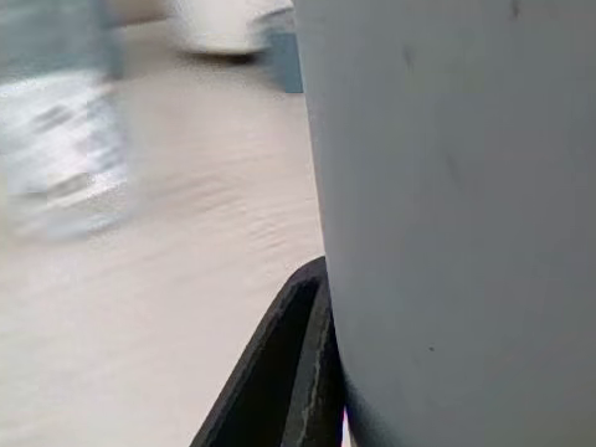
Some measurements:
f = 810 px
**What depth does the camera see the point at 260,239 at?**
0.530 m

**Compared with the point at 37,344, is the point at 145,396 closer to the camera? (yes/no)**
yes

**How far does the point at 297,206 lie from the point of view of this shot?**
0.575 m

**Quick one: depth of the point at 263,277?**
0.482 m

**Quick one: depth of the point at 32,355?**
0.441 m

